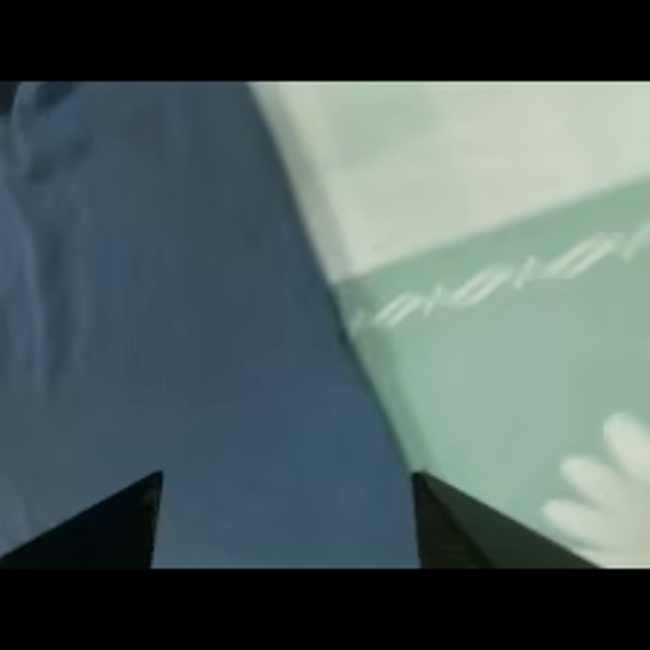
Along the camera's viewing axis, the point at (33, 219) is 0.385 metres out.
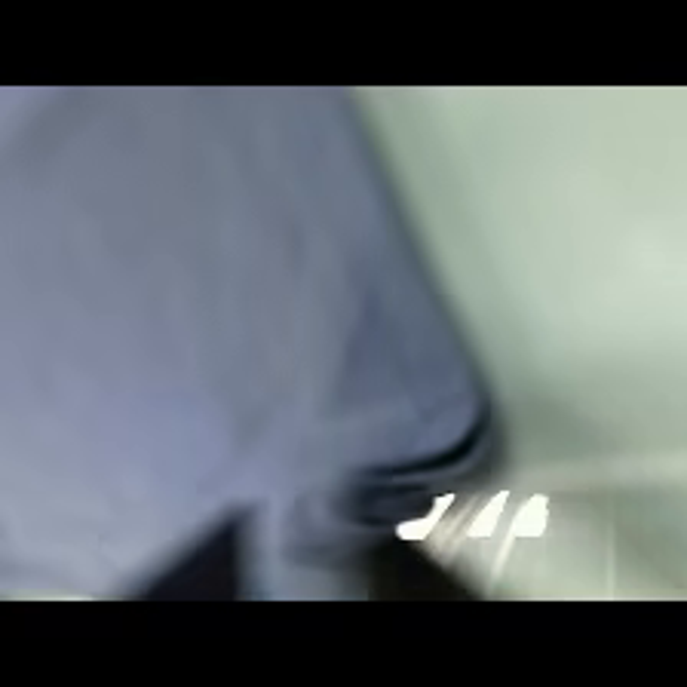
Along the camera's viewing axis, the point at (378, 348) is 0.172 metres out.
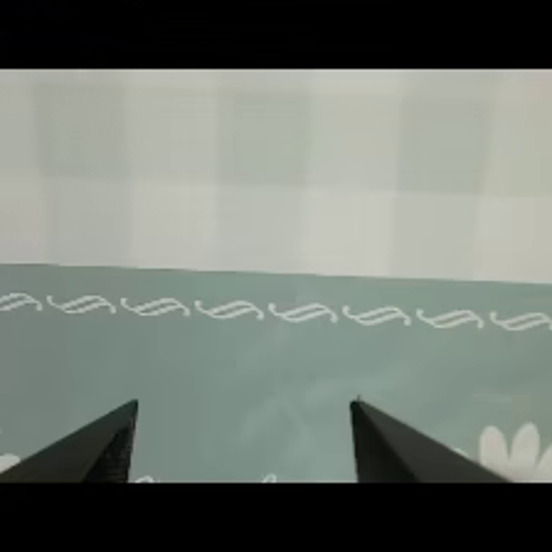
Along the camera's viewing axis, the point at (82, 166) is 0.266 metres out.
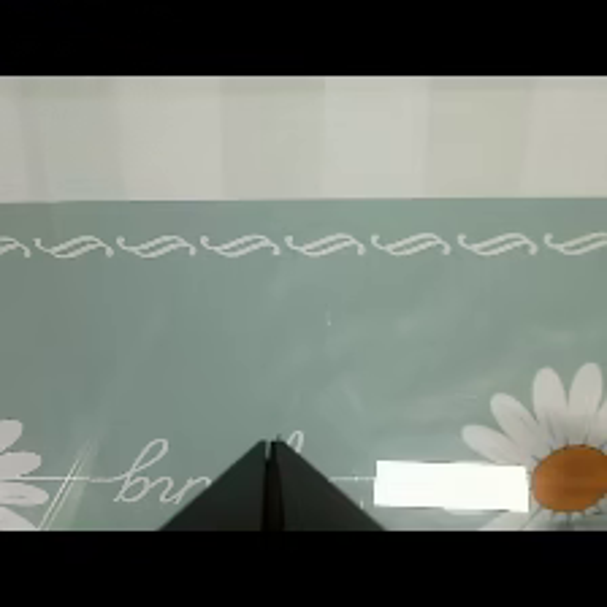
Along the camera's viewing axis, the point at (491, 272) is 0.278 metres out.
